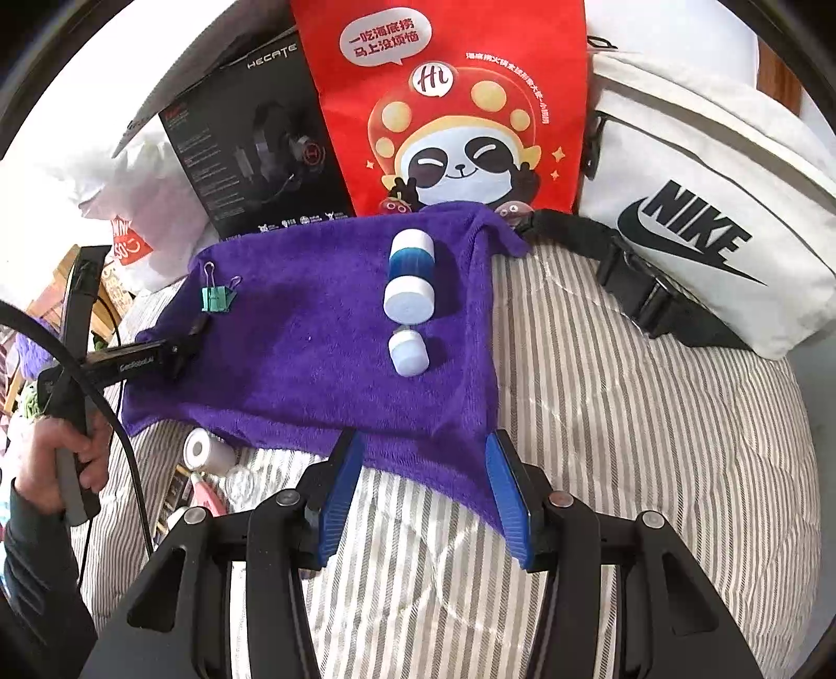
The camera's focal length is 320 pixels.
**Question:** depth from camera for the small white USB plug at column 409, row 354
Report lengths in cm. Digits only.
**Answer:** 20.0

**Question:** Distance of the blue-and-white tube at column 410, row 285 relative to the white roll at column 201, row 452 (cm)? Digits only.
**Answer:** 18.8

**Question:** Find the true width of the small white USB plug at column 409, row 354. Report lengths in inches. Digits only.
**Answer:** 0.9

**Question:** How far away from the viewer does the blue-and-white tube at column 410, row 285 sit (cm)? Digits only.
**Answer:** 21.4

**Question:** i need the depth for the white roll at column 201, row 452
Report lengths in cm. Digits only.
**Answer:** 17.5

